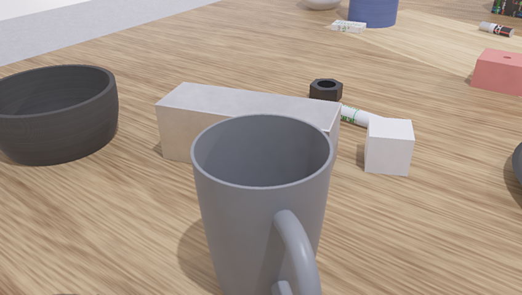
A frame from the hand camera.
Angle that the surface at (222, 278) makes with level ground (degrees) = 83
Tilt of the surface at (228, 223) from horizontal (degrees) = 87
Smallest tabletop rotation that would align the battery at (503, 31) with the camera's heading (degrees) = 34
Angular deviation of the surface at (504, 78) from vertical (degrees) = 0
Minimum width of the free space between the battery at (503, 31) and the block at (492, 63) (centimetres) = 17.5
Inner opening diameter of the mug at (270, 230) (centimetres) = 6.8
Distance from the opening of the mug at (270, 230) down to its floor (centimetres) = 8.9
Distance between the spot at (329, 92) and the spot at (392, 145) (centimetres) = 13.6
